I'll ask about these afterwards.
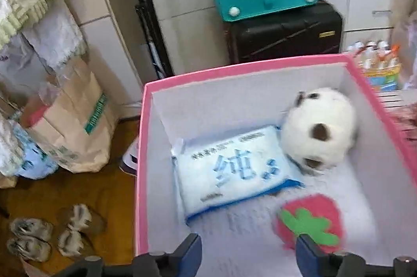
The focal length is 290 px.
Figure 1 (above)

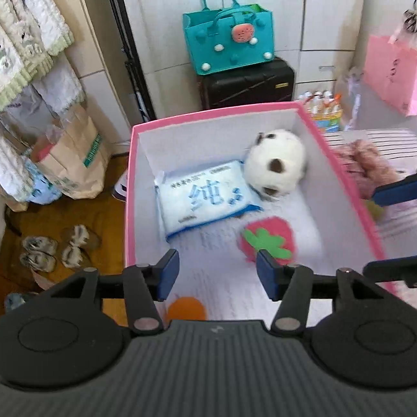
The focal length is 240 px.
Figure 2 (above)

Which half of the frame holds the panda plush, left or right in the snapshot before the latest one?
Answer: right
